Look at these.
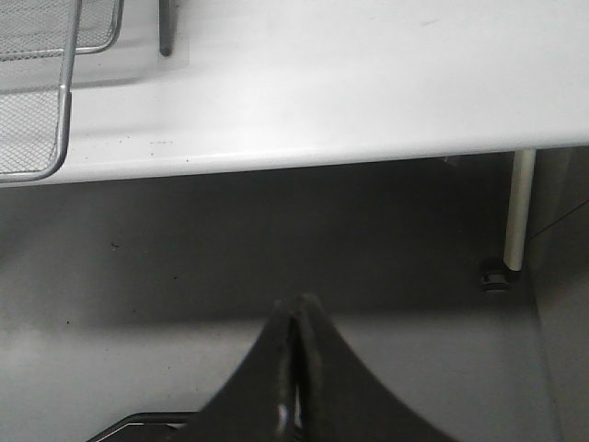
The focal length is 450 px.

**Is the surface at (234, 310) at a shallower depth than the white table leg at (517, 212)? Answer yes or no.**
no

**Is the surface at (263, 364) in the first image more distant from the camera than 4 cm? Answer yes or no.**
yes

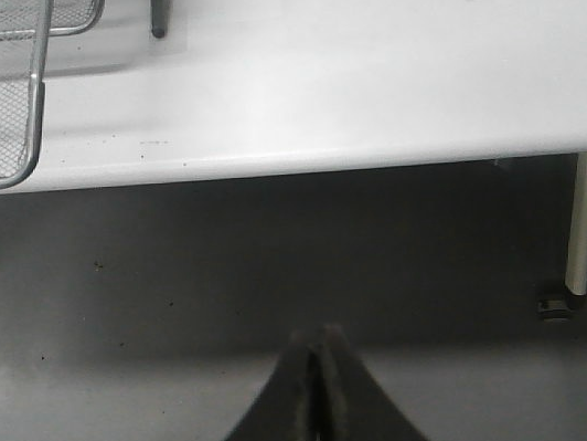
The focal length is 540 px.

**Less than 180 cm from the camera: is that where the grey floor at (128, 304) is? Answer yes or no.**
yes

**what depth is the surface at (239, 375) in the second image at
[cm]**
108.3 cm

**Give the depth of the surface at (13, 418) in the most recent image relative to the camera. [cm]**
111.8 cm

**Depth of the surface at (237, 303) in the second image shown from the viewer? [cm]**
112.7 cm

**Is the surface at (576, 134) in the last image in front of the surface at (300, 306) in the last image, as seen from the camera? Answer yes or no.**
yes

